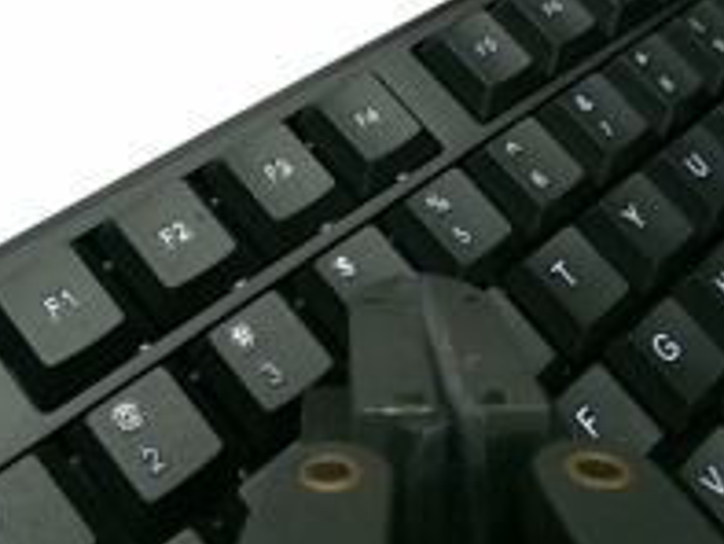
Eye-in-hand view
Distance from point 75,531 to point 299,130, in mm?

Around 70 millimetres, point to point.

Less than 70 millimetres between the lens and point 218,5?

no

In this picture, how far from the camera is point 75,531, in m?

Roughly 0.094 metres from the viewpoint.

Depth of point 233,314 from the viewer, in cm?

Around 11.4 centimetres.

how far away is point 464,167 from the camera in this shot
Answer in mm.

135 millimetres from the camera.

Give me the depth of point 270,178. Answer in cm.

12.2 centimetres, roughly.

